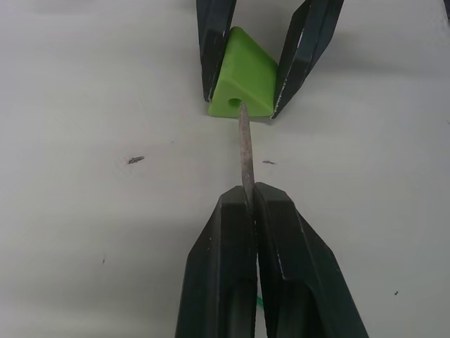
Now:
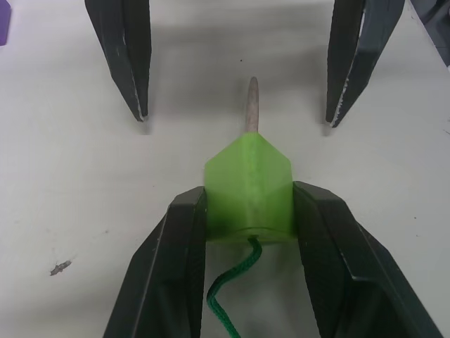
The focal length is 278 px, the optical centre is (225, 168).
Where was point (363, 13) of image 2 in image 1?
moved
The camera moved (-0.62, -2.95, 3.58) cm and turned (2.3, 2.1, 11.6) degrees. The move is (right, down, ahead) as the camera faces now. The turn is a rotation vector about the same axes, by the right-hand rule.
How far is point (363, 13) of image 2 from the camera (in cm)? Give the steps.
Match in image 1: it moved, so can't triangulate
Depth ~ 8.2 cm
